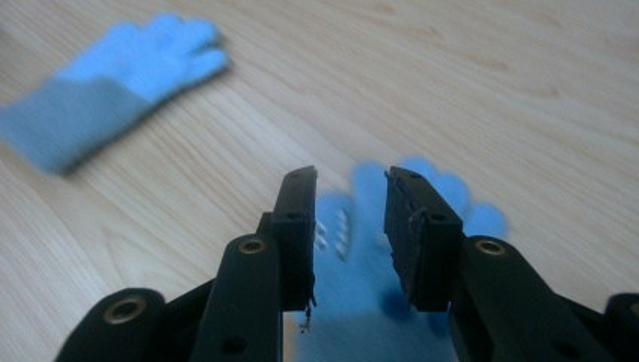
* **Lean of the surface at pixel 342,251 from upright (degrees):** 86
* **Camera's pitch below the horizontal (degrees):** 65
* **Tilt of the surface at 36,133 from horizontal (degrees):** 6
